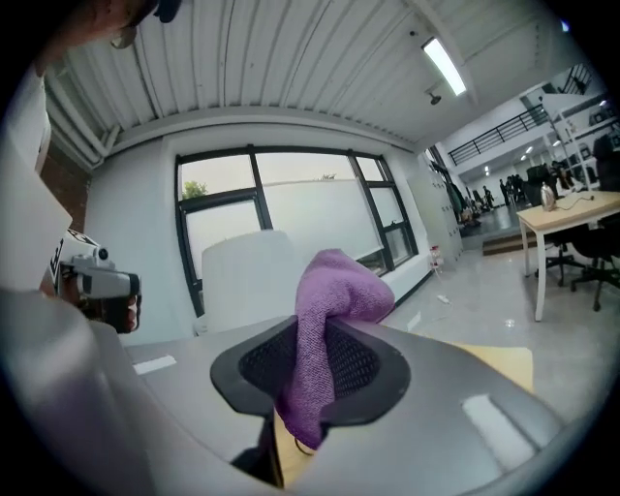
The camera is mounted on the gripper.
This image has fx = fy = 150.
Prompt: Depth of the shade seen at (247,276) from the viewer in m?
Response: 0.15

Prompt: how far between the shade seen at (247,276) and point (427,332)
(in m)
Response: 1.67

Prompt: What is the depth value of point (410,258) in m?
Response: 2.44

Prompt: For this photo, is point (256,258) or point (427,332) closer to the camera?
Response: point (256,258)

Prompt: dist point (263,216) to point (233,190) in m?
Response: 0.45

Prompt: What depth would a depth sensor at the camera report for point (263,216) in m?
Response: 1.53

